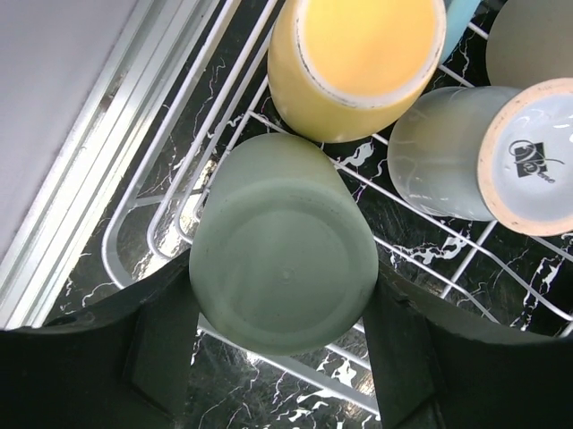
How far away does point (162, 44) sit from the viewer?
256 millimetres

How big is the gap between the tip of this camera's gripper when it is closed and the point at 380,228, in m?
0.143

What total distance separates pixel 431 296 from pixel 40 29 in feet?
0.816

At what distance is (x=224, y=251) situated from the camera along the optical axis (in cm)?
10.7

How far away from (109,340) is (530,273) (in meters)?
0.324

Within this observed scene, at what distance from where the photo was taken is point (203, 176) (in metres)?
0.254

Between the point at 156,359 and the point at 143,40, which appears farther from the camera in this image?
the point at 143,40

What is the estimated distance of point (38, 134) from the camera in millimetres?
252

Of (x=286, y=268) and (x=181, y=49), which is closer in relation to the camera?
(x=286, y=268)

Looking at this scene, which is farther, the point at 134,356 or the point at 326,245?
the point at 326,245

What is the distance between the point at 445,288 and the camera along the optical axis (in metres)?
0.284

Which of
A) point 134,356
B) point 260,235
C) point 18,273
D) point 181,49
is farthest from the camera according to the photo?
point 18,273

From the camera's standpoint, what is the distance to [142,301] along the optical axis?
0.089 metres

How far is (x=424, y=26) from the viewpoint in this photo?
0.125 m

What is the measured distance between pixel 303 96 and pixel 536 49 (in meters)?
0.142

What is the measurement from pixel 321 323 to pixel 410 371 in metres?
0.035

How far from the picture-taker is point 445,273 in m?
0.282

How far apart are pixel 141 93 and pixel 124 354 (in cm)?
24.7

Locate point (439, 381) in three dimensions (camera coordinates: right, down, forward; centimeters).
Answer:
(3.1, 3.3, 7.0)

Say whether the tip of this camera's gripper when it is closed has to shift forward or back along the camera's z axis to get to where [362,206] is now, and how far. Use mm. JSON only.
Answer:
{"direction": "forward", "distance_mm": 118}

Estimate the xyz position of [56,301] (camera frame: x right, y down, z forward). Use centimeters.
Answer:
(-18.1, 6.6, 27.1)

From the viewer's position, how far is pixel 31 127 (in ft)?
0.790

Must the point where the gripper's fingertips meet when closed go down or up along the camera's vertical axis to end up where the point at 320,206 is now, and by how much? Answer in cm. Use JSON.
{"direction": "up", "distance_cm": 2.3}

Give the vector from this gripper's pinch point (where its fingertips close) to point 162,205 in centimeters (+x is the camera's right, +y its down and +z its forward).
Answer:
(-6.5, -2.6, 3.6)

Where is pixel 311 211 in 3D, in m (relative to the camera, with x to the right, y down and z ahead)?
(0.007, -0.002, 0.105)

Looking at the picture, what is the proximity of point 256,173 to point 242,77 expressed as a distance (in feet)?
0.514

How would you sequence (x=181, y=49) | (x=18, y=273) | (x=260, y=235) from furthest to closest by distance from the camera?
(x=18, y=273), (x=181, y=49), (x=260, y=235)
